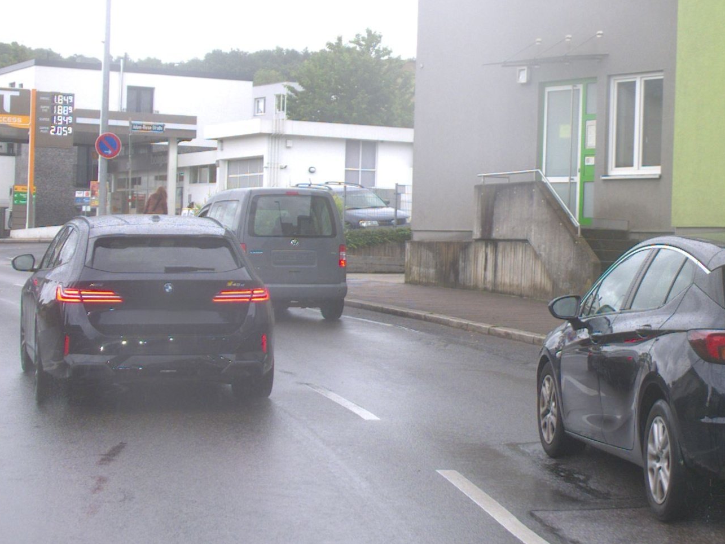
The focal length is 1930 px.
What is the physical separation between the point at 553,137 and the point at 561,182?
2.71 m

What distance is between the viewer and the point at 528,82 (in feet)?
110

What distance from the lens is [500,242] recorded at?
107 ft

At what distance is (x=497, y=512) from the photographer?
1022 centimetres

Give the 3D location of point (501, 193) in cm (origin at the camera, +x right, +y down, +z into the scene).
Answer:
(233, -131, 3249)

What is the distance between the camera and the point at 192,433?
1442 cm

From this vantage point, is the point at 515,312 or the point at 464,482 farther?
the point at 515,312

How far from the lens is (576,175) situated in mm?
32688

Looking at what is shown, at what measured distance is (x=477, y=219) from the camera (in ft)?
114

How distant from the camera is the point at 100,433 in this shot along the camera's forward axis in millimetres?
13855

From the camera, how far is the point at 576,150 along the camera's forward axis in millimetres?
32715

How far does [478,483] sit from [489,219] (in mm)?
23295

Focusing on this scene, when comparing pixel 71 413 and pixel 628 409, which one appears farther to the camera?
pixel 71 413

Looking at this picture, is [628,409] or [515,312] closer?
[628,409]

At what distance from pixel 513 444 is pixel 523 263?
61.7ft

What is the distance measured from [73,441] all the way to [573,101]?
2012 centimetres

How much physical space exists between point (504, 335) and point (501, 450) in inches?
425

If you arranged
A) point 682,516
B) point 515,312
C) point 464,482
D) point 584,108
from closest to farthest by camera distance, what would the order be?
point 682,516
point 464,482
point 515,312
point 584,108

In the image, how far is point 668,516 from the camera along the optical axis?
29.4 feet

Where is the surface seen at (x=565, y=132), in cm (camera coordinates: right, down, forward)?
(348, -238, 3305)

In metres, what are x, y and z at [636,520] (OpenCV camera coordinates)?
(1.41, 1.27, 9.95)

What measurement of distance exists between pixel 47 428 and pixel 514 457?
3.72 m

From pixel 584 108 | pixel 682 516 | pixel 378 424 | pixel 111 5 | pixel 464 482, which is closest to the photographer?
pixel 682 516
